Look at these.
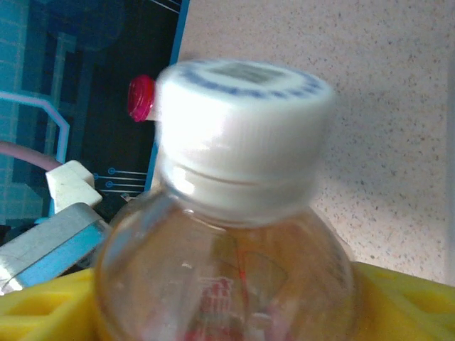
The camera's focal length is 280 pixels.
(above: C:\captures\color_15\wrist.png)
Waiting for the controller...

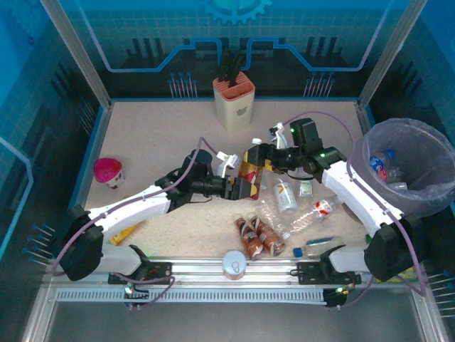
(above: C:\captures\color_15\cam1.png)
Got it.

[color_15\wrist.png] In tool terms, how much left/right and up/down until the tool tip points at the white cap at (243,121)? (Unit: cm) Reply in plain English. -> Move the gripper 0.2 centimetres right and 5.4 centimetres up.
